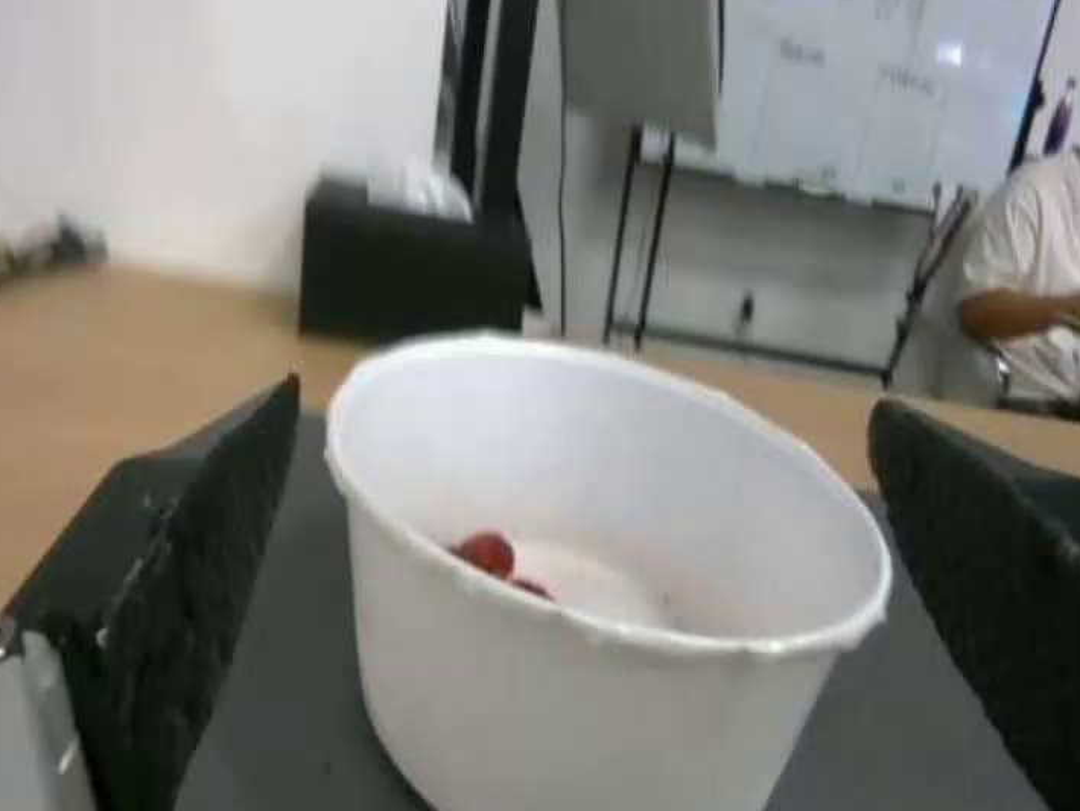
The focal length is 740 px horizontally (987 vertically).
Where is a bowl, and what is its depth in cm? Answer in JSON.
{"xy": [603, 636], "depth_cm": 22.2}
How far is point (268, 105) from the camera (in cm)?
72.9
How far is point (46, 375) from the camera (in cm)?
51.7
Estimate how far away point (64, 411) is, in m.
0.483
